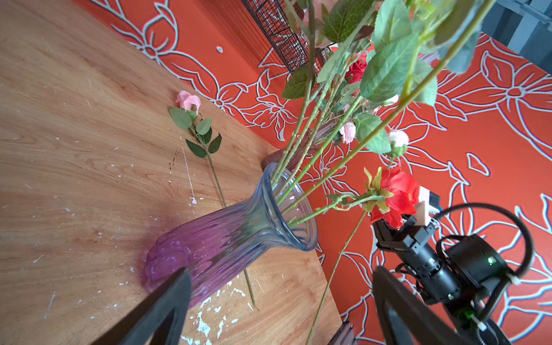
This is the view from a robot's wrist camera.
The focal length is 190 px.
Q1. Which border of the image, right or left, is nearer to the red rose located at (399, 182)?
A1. Right

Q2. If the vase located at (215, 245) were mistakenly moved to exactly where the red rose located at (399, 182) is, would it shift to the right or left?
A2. Right

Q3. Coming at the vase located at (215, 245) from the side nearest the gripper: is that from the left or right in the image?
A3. Right

